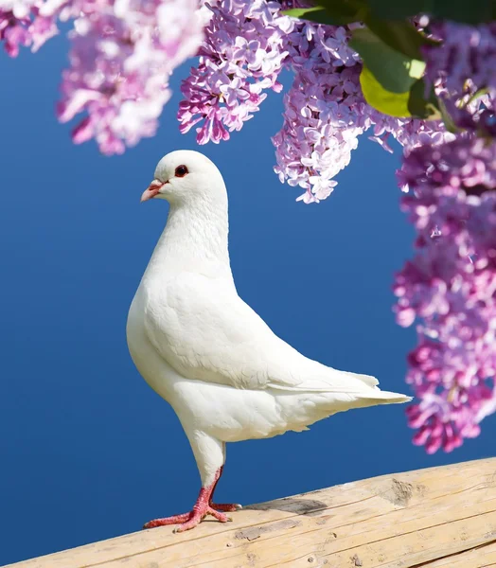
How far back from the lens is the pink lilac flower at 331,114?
Close to 94.9 cm.
